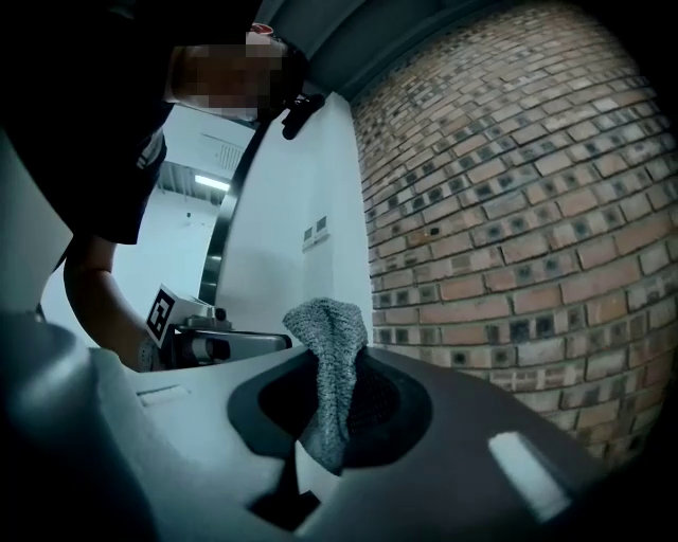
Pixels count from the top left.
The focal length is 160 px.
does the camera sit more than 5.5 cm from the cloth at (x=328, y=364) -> yes
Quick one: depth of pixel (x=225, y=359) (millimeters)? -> ~129 mm
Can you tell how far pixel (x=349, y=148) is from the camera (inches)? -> ~31.3 in
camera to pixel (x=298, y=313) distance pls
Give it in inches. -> ~3.8 in
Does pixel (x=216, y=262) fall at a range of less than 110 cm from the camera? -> yes
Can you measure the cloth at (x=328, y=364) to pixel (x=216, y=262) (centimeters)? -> ~52.3 cm
